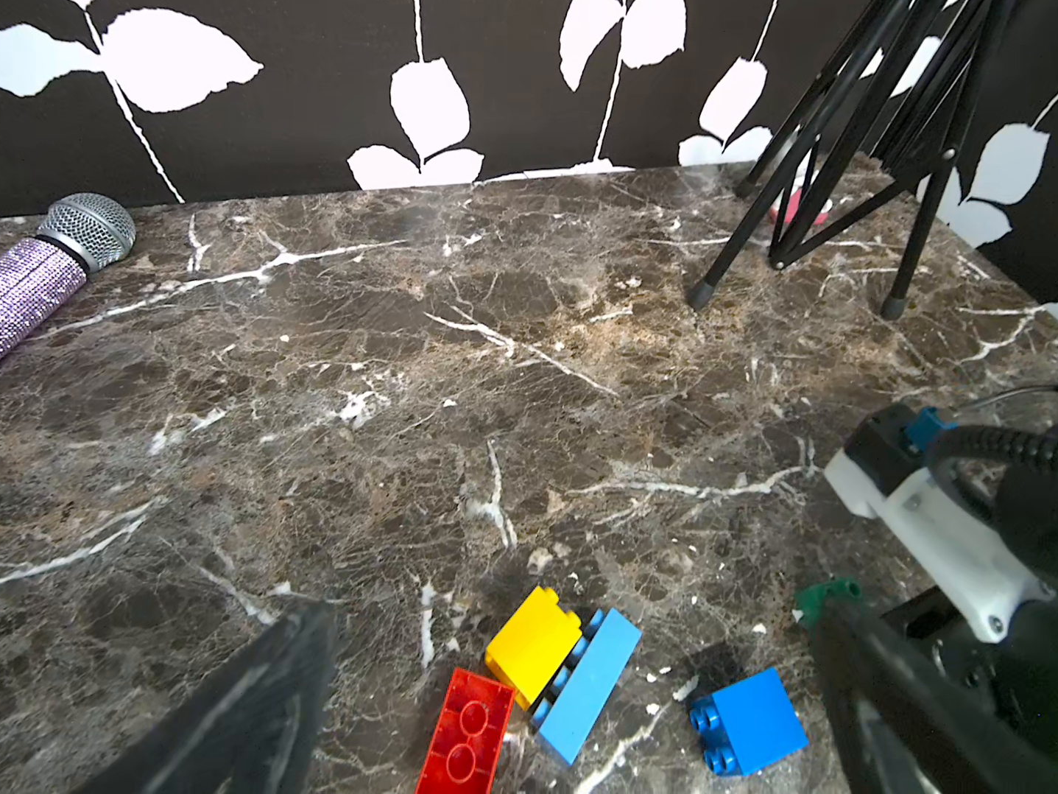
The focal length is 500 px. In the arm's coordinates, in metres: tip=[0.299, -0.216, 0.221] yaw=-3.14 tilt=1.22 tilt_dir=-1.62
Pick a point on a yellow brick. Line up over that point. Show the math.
Yellow brick: pixel (541, 633)
Going straight down, the gripper lands at: (506, 742)
Gap right in the picture ≈ 0.014 m
Gap up in the picture ≈ 0.041 m
Picture right, in the arm's axes = (cos(yaw), sin(yaw)) = (cos(-3.14), sin(-3.14)) = (-1.000, -0.002)
Picture up, in the arm's axes = (-sin(yaw), cos(yaw)) = (0.002, -1.000)
Move = gap right × picture right + gap up × picture up = 0.014 × (-1.000, -0.002) + 0.041 × (0.002, -1.000) = (-0.014, -0.041) m
Target = tip + move = (0.299, -0.216) + (-0.014, -0.041) = (0.285, -0.257) m
Distance to move = √((-0.014)² + (-0.041)²) = 0.043 m
Already lined up (within 0.02 m)? 0.043 ≥ 0.02, so no
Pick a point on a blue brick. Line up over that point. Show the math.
Blue brick: pixel (747, 725)
Going straight down, the gripper lands at: (506, 742)
Gap right in the picture ≈ 0.116 m
Gap up in the picture ≈ 0.008 m
Picture right, in the arm's axes = (cos(yaw), sin(yaw)) = (cos(-3.14), sin(-3.14)) = (-1.000, -0.002)
Picture up, in the arm's axes = (-sin(yaw), cos(yaw)) = (0.002, -1.000)
Move = gap right × picture right + gap up × picture up = 0.116 × (-1.000, -0.002) + 0.008 × (0.002, -1.000) = (-0.116, -0.008) m
Target = tip + move = (0.299, -0.216) + (-0.116, -0.008) = (0.183, -0.224) m
Distance to move = √((-0.116)² + (-0.008)²) = 0.116 m
Already lined up (within 0.02 m)? 0.116 ≥ 0.02, so no
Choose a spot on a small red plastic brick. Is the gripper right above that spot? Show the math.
Small red plastic brick: pixel (462, 761)
Going straight down, the gripper lands at: (506, 742)
Gap right in the picture ≈ -0.019 m
Gap up in the picture ≈ -0.006 m
Picture right, in the arm's axes = (cos(yaw), sin(yaw)) = (cos(-3.14), sin(-3.14)) = (-1.000, -0.002)
Picture up, in the arm's axes = (-sin(yaw), cos(yaw)) = (0.002, -1.000)
Move = gap right × picture right + gap up × picture up = -0.019 × (-1.000, -0.002) + (-0.006) × (0.002, -1.000) = (0.019, 0.006) m
Target = tip + move = (0.299, -0.216) + (0.019, 0.006) = (0.318, -0.210) m
Distance to move = √(0.019² + 0.006²) = 0.01992 m
Lined up (within 0.02 m)? 0.01992 < 0.02, so yes
